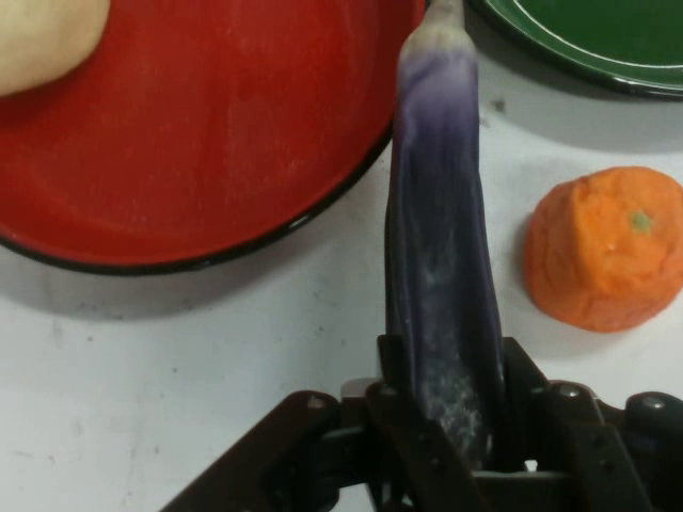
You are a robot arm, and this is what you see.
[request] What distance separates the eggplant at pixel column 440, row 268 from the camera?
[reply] 16.9 cm
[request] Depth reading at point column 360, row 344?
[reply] 27.3 cm
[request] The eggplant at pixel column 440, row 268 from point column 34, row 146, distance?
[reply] 23.3 cm
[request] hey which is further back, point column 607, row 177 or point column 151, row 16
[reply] point column 151, row 16
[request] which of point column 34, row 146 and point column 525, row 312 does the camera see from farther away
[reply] point column 34, row 146
